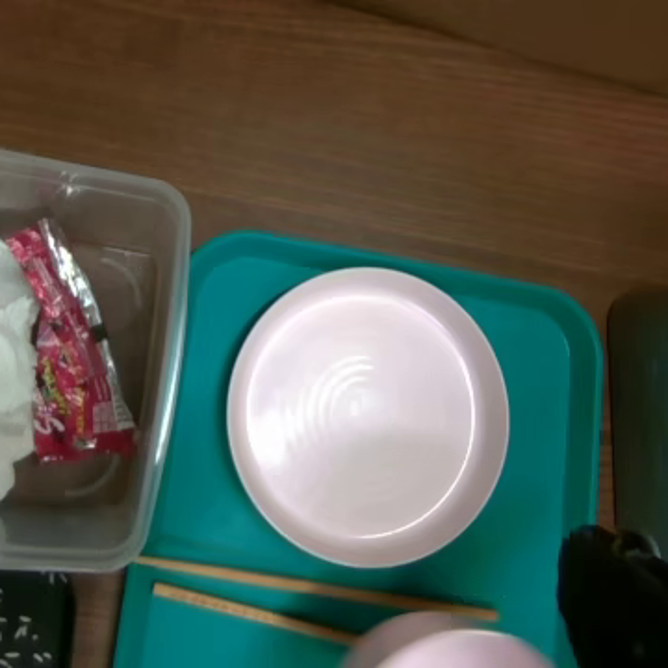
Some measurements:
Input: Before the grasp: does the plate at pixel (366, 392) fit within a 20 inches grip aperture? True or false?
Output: True
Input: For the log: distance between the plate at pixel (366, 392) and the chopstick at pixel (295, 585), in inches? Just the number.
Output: 5.1
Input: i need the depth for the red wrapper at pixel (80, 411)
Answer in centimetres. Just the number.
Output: 35.2
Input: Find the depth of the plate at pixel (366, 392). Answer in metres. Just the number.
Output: 0.399
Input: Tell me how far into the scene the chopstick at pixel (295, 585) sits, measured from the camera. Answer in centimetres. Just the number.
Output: 37.3
